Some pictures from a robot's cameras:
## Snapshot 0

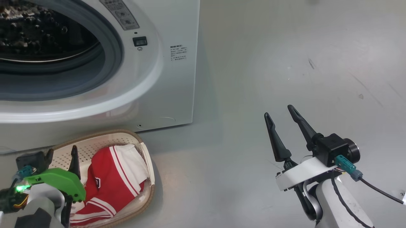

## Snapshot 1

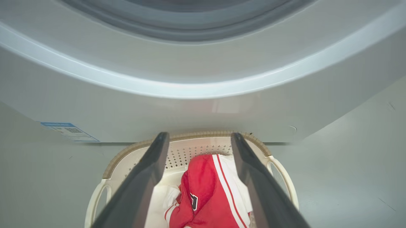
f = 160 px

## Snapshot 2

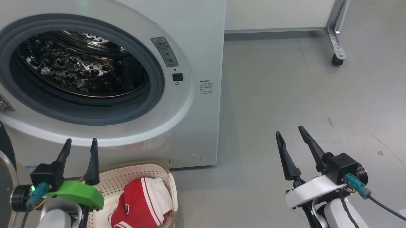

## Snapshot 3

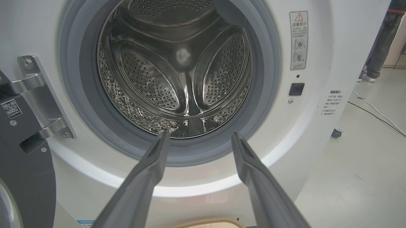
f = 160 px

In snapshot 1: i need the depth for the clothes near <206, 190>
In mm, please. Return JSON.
{"answer_mm": 278}
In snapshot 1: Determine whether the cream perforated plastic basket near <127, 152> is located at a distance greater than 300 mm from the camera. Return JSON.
{"answer": false}
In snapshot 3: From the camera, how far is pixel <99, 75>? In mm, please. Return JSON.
{"answer_mm": 280}
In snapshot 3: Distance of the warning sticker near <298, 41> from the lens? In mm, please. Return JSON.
{"answer_mm": 210}
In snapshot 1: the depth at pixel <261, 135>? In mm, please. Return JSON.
{"answer_mm": 365}
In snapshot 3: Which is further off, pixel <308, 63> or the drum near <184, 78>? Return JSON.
{"answer": "drum near <184, 78>"}
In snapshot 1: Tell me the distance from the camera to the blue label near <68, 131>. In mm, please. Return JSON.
{"answer_mm": 310}
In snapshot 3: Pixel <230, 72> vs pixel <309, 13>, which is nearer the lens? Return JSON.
{"answer": "pixel <309, 13>"}
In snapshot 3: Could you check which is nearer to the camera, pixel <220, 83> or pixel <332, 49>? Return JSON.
{"answer": "pixel <332, 49>"}
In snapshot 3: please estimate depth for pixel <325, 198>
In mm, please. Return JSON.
{"answer_mm": 563}
